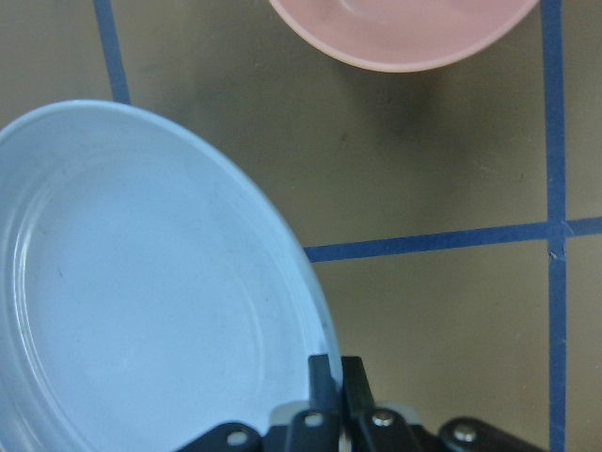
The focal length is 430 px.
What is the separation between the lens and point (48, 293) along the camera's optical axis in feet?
0.659

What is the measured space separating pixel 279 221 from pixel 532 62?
17.3cm

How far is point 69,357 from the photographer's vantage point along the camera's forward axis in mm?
203

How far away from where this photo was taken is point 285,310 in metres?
0.165

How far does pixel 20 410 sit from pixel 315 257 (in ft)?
0.550

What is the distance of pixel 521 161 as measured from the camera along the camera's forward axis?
0.242m

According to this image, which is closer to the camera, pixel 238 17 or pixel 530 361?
pixel 238 17

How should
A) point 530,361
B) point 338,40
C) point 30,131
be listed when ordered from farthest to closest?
point 530,361, point 338,40, point 30,131

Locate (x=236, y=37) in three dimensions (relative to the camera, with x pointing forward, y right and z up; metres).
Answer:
(0.241, -0.039, 0.103)

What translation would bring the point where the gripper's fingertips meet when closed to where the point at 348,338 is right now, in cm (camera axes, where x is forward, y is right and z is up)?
(11.2, 1.5, -1.2)

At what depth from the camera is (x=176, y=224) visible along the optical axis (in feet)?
0.573

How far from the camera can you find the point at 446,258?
257mm

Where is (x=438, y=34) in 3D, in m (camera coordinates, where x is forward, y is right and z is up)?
(0.206, 0.063, 0.089)

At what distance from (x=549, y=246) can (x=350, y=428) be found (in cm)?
18.3

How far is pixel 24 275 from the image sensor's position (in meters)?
0.202

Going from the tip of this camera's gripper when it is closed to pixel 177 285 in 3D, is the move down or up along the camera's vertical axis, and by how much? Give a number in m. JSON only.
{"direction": "up", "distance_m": 0.034}

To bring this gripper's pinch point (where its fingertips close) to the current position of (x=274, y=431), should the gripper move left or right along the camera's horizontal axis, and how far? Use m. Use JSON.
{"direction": "left", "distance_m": 0.019}

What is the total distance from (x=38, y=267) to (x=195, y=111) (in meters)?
0.116

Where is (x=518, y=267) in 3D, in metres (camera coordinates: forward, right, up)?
(0.254, 0.124, -0.026)

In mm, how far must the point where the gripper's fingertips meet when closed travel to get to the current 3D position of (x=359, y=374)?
21

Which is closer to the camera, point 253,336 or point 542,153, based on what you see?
point 253,336

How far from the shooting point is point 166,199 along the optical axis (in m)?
0.172

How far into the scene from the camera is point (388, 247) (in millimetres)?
258

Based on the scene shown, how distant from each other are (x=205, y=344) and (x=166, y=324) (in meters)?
0.019

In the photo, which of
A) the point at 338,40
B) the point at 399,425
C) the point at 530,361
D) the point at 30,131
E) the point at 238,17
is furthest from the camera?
the point at 530,361

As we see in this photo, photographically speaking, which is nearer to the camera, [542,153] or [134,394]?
[134,394]

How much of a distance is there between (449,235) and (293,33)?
14.4cm
